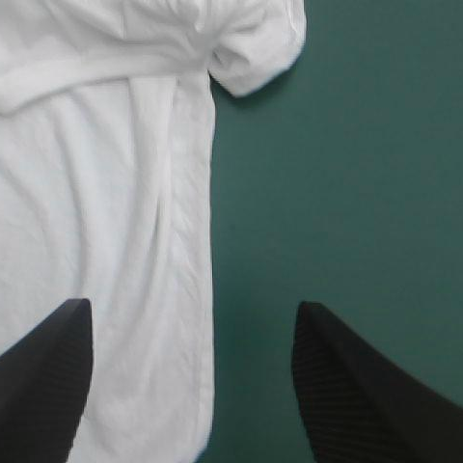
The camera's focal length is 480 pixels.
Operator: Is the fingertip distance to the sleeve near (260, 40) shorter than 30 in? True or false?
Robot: True.
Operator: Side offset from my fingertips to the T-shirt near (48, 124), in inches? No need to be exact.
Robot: Roughly 4 in to the left for the T-shirt near (48, 124).
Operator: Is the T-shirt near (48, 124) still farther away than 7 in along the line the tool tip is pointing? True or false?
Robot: True.
